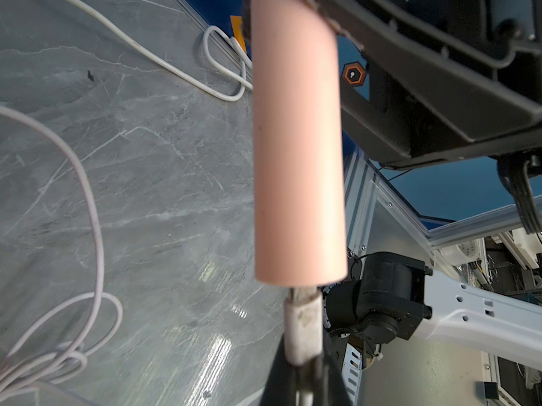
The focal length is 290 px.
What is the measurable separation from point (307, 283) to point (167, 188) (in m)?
0.310

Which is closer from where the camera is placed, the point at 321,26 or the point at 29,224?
the point at 321,26

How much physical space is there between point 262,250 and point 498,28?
0.292 feet

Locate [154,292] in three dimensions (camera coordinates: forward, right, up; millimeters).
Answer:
(314, -115, -82)

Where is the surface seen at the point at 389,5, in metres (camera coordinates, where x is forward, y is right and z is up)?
(0.068, 0.030, 0.048)

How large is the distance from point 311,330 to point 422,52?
0.240ft

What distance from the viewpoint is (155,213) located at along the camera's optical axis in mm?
337

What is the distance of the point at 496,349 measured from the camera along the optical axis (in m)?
0.279

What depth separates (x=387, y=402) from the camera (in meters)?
0.440

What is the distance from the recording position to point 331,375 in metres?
0.074

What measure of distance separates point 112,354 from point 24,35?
31.1 centimetres

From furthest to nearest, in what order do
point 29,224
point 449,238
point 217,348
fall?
point 449,238
point 217,348
point 29,224

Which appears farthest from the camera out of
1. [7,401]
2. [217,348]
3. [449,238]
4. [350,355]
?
[449,238]

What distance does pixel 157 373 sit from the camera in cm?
29.5

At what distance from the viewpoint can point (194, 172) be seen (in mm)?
376

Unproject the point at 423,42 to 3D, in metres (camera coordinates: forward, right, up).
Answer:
(0.071, 0.041, 0.041)

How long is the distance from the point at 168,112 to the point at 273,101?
34.8cm

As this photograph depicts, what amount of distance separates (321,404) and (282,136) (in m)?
0.060

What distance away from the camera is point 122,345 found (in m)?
0.288

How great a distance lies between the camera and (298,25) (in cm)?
6.8

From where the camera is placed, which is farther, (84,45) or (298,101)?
(84,45)

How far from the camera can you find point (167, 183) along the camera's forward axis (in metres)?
0.355
